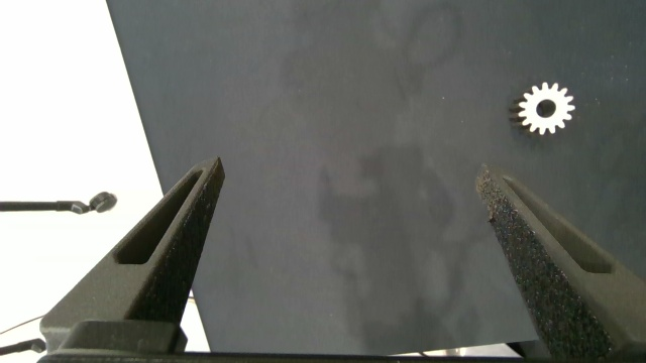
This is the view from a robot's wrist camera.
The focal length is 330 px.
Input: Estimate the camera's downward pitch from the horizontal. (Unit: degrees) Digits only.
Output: 76
